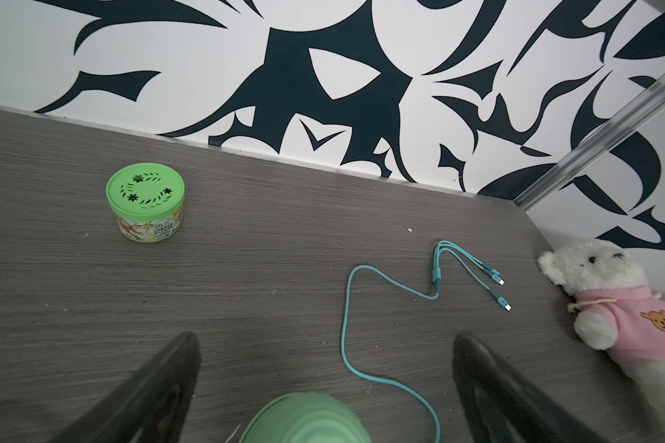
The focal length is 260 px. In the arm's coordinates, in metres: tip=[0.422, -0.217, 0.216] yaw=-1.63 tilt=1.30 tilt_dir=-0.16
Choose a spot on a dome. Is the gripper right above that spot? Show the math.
Dome: pixel (303, 421)
Spot straight below the gripper: (238, 430)
Offset right in the image ≈ 0.021 m
Offset up in the image ≈ -0.008 m, after correcting for the viewing angle (in raw pixels, the point is above the landing spot)
Image right, in the arm's axes = (cos(yaw), sin(yaw)) = (cos(-1.63), sin(-1.63)) = (-0.059, -0.998)
Image up, in the arm's axes = (-sin(yaw), cos(yaw)) = (0.998, -0.059)
Move = offset right * image right + offset up * image up = 0.021 * (-0.059, -0.998) + (-0.008) * (0.998, -0.059) = (-0.009, -0.020) m
New position = tip + move = (0.422, -0.217) + (-0.009, -0.020) = (0.413, -0.237) m
Length of the move = sqrt((-0.009)^2 + (-0.020)^2) = 0.022 m
Lined up (within 0.02 m)? 0.022 >= 0.02, so no
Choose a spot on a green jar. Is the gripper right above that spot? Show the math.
Green jar: pixel (145, 199)
Spot straight below the gripper: (238, 430)
Offset right in the image ≈ -0.135 m
Offset up in the image ≈ 0.156 m
Image right, in the arm's axes = (cos(yaw), sin(yaw)) = (cos(-1.63), sin(-1.63)) = (-0.059, -0.998)
Image up, in the arm's axes = (-sin(yaw), cos(yaw)) = (0.998, -0.059)
Move = offset right * image right + offset up * image up = -0.135 * (-0.059, -0.998) + 0.156 * (0.998, -0.059) = (0.164, 0.126) m
New position = tip + move = (0.422, -0.217) + (0.164, 0.126) = (0.586, -0.091) m
Length of the move = sqrt(0.164^2 + 0.126^2) = 0.207 m
Lined up (within 0.02 m)? 0.207 >= 0.02, so no
